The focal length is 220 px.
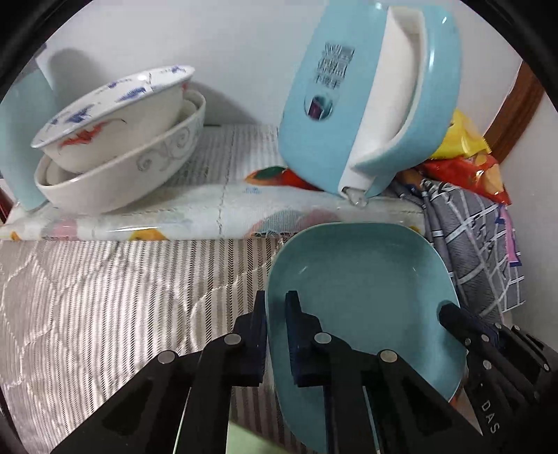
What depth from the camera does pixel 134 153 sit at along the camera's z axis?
109 mm

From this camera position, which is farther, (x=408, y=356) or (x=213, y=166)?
(x=213, y=166)

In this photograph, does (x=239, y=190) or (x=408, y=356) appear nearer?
(x=408, y=356)

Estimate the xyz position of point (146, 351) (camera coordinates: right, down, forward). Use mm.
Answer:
(-99, 83, 126)

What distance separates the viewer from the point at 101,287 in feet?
0.459

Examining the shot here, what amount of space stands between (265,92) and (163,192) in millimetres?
191

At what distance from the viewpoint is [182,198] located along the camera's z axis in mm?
174

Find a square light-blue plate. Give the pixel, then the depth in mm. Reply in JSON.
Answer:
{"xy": [363, 290], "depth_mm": 152}

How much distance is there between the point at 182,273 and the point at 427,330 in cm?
20.7

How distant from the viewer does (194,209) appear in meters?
0.162

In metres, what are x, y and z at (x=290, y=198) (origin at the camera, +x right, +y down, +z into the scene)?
(0.012, -0.038, 0.181)

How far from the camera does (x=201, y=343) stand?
138mm

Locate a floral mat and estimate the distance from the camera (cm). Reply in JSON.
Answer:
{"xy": [209, 217], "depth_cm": 16.0}

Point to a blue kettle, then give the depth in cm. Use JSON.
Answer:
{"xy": [366, 94], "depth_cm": 12.0}

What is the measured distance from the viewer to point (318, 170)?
7.55 inches

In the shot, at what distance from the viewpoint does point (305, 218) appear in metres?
0.170

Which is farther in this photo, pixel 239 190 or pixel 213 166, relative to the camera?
pixel 213 166

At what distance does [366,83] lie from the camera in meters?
0.114

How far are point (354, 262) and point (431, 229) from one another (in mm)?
102

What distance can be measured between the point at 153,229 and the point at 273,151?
166 mm
